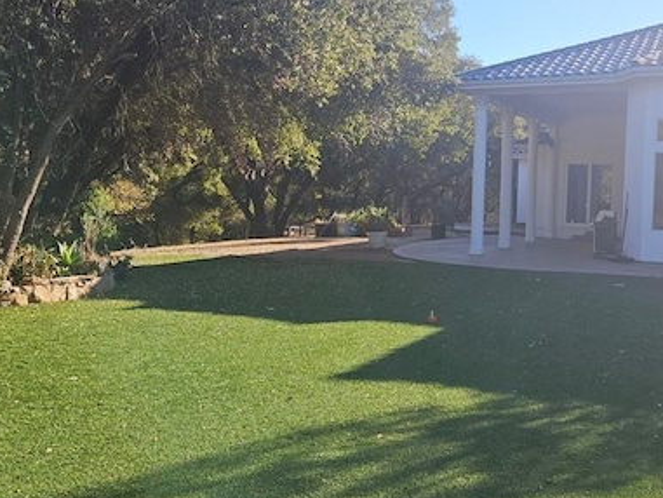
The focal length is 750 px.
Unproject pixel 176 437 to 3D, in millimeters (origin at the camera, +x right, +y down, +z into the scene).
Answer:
(-1022, 1252, 5168)

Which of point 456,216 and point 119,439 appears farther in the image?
point 456,216

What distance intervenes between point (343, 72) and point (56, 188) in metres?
8.04

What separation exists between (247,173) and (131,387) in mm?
23966

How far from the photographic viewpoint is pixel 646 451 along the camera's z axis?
15.5 ft

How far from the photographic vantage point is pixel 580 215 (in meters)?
23.1

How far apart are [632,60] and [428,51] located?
24.9ft

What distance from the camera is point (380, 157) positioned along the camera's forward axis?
32544 mm

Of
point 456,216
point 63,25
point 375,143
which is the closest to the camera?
point 63,25

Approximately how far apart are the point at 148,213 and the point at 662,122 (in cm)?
2224

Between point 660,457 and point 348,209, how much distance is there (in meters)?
33.8

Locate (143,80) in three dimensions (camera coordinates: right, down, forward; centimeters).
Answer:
(-336, -303, 1362)

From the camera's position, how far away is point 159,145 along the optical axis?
1685cm

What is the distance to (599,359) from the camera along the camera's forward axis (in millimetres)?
7151

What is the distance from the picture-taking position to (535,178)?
2258 centimetres

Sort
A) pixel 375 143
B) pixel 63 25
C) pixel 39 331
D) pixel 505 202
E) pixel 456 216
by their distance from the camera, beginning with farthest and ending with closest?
pixel 456 216 > pixel 375 143 > pixel 505 202 > pixel 63 25 > pixel 39 331

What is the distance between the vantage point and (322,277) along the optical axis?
45.3 ft

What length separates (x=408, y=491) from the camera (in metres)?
4.15

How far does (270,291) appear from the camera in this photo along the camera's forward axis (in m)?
12.3

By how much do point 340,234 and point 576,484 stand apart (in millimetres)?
23848

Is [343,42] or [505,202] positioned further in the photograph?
[505,202]

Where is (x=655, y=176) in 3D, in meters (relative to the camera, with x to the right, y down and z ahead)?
(6.63, -1.47, 14.91)

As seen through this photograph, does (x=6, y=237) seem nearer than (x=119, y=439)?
No
